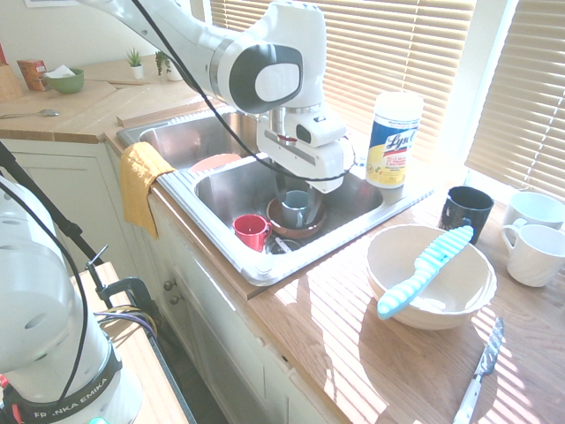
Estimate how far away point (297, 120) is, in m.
0.505
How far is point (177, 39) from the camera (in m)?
0.455
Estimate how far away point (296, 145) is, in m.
0.563
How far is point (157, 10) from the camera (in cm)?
41.9
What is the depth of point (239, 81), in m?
0.415
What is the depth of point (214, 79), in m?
0.441
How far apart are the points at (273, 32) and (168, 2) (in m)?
0.134
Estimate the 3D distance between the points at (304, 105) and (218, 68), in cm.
13.5
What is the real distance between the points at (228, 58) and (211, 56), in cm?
3.7
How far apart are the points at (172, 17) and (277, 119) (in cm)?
19.1
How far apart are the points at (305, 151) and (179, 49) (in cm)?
22.9
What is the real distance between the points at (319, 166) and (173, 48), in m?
0.259
